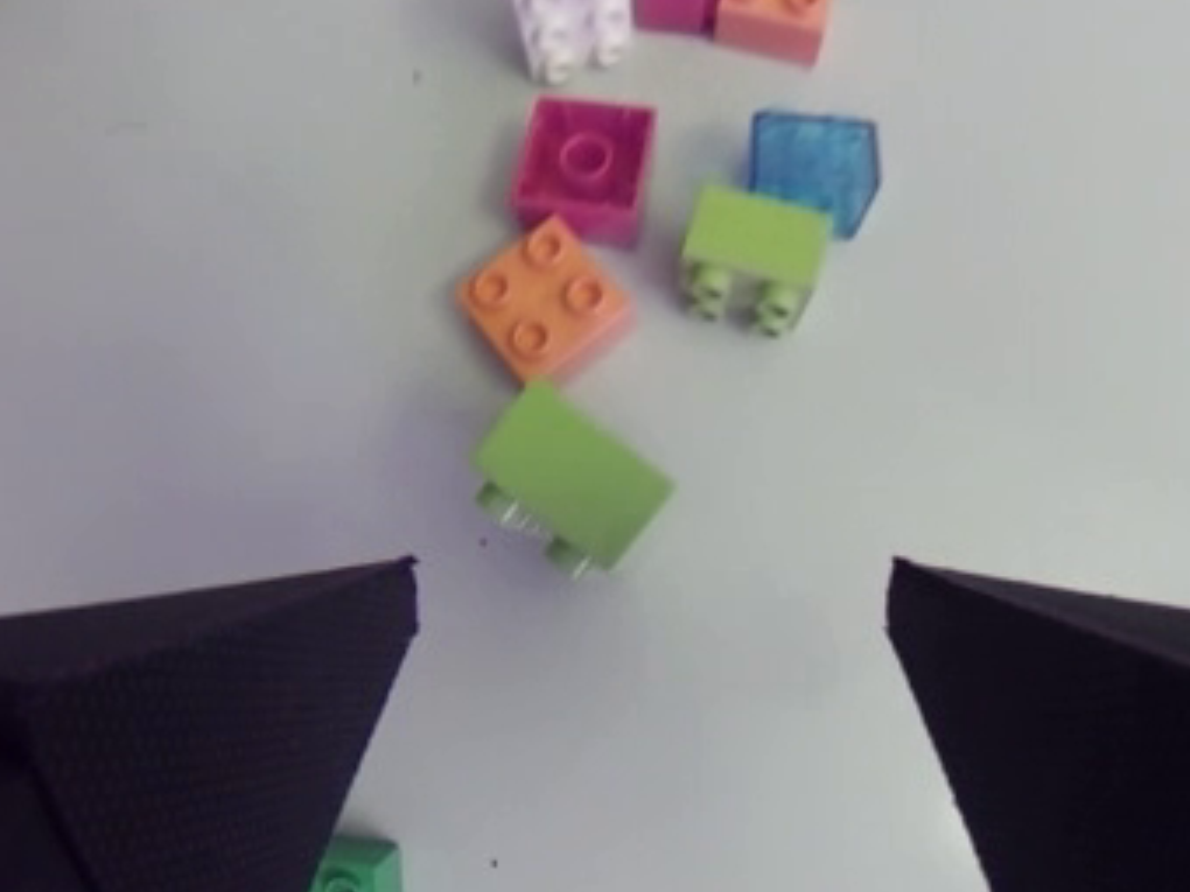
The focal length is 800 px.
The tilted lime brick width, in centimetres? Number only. 2.2
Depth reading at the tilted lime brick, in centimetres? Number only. 13.2
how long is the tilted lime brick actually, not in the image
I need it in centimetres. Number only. 3.1
